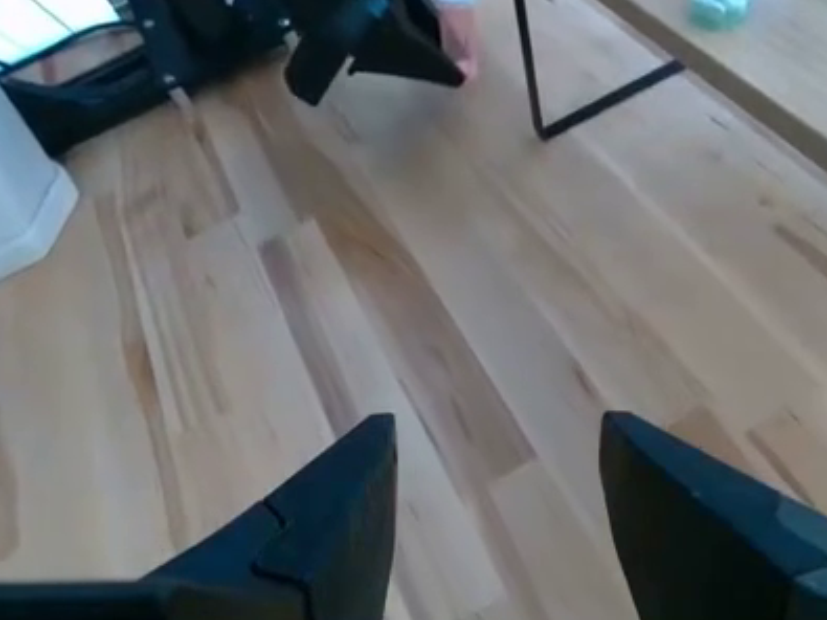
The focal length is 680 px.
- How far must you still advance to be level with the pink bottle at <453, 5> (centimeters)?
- Along the gripper's pointing direction, the pink bottle at <453, 5> lies ahead of the fingertips by 43.2 cm.
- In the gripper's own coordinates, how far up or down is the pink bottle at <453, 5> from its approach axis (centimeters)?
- In the gripper's own frame, the vertical correction needed to align with the pink bottle at <453, 5> is 9.8 cm up.
